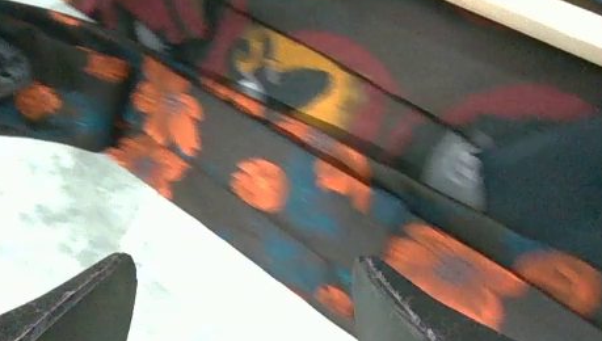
Quick one: depth of the point at (3, 264) in inches? 12.1 inches.
For this image, determine the depth of the point at (502, 193). In inches, please. 7.4 inches.
Is it more than 16 inches from the camera to the point at (388, 62)? No.
